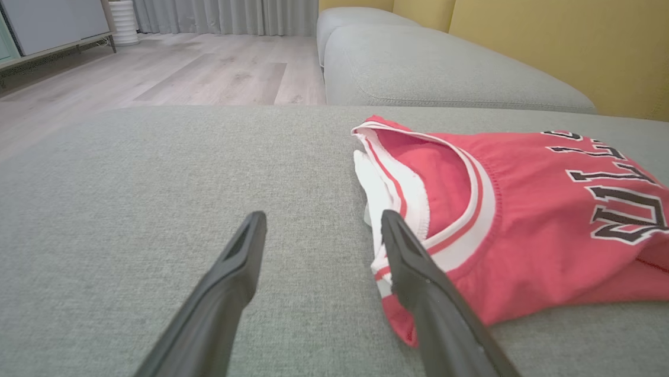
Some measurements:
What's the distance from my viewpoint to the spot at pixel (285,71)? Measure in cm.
203.5cm.
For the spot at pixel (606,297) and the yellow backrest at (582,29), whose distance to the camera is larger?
The yellow backrest at (582,29).
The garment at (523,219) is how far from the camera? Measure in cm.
17.1cm.
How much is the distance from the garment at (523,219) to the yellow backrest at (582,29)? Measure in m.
0.873m.
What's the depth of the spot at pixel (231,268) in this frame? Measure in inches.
3.0in.
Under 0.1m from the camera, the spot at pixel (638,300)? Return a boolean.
False
